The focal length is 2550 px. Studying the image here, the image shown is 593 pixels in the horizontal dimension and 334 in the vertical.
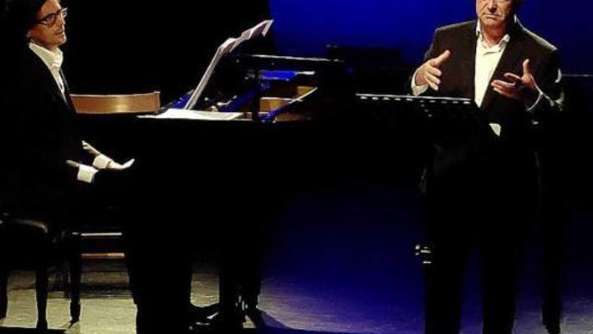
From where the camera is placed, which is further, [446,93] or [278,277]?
[278,277]

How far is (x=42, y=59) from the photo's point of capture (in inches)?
406

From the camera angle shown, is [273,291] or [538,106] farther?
[273,291]

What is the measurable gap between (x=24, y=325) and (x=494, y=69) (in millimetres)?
2801

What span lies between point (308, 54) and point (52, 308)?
239 inches

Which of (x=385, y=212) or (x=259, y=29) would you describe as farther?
(x=385, y=212)

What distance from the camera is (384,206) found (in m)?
15.8

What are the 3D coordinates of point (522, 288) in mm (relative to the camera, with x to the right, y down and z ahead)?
(1063, 571, 11993)

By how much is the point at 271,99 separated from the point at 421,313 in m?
1.57

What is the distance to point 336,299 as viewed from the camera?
11667 mm

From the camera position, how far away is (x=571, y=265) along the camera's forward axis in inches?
505

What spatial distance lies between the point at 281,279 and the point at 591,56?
16.6ft

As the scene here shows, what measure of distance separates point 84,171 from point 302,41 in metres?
6.91

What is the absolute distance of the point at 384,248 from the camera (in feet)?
44.7

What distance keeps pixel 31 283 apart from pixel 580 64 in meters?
5.79

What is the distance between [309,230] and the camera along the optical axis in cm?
1453

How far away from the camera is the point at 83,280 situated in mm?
12380

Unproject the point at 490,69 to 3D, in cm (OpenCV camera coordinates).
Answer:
(70, -35, 915)

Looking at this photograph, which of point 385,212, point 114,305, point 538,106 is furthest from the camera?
point 385,212

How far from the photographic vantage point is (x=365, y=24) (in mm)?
17057

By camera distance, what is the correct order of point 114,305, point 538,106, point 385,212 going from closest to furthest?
point 538,106 → point 114,305 → point 385,212

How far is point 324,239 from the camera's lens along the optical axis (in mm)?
14033

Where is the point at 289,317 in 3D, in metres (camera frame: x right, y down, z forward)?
(-0.03, 0.65, 11.07)
